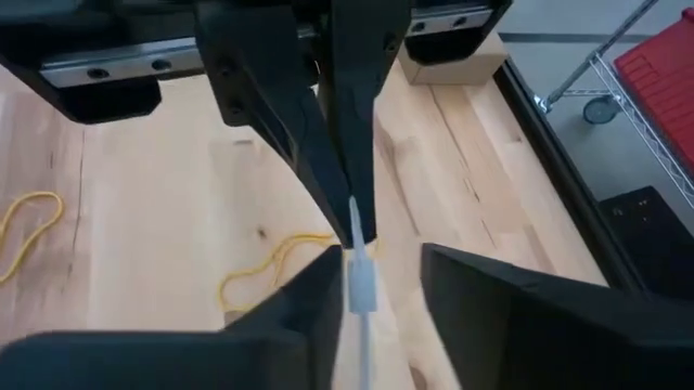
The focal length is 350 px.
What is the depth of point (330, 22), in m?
0.113
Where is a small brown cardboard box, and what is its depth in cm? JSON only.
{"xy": [468, 72], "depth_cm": 41.8}
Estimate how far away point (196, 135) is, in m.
0.329
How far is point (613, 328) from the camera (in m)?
0.042
